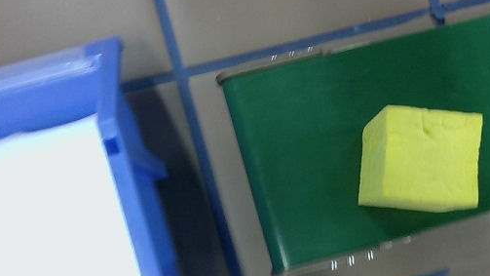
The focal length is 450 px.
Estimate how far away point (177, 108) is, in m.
0.397
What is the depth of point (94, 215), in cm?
35.8
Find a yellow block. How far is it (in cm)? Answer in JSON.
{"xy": [422, 158], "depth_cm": 29.5}
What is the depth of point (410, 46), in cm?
33.6
